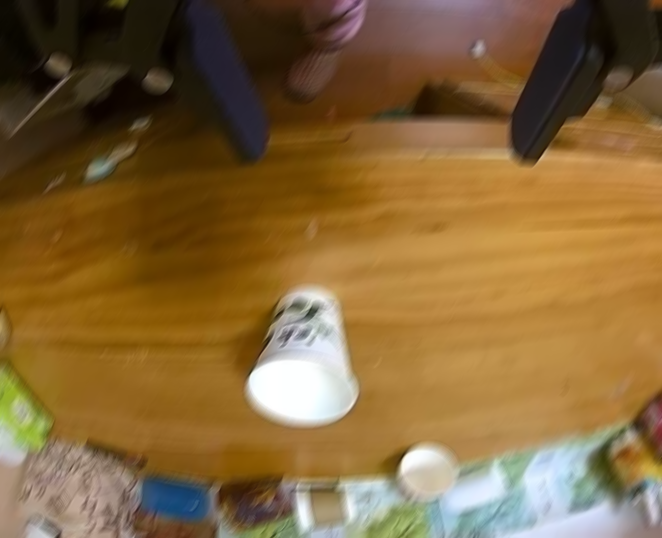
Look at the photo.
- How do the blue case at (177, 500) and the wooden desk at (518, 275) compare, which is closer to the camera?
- The wooden desk
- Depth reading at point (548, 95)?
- ~73 mm
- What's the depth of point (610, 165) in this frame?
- ~234 mm
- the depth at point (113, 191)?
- ~260 mm
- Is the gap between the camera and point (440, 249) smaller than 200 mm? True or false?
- False
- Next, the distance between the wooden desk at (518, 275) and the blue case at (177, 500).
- ~591 mm
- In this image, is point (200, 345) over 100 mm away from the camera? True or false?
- True
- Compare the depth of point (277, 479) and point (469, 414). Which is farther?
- Point (277, 479)
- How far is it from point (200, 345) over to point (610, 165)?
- ~394 mm
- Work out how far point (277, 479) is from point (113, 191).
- ~437 mm
